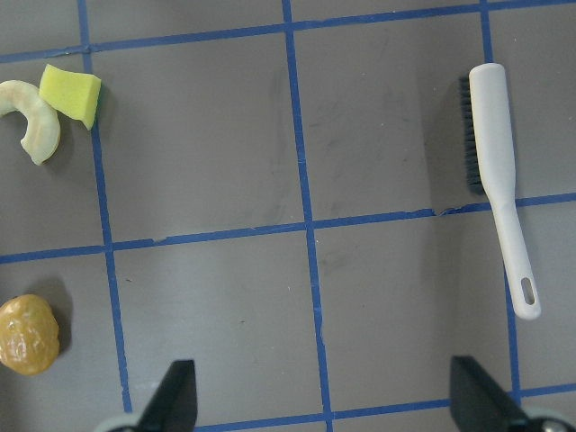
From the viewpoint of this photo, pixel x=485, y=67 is 17.7 inches away.
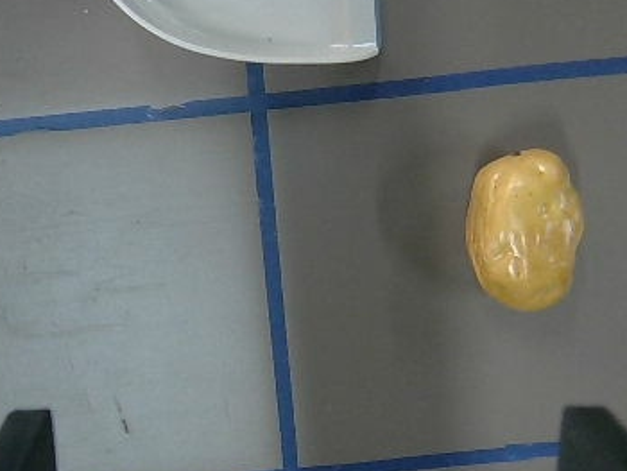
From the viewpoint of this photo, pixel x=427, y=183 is 19.9 inches away.
